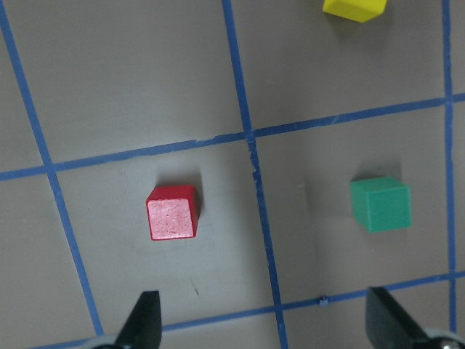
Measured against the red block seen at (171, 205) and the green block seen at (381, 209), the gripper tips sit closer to the red block.
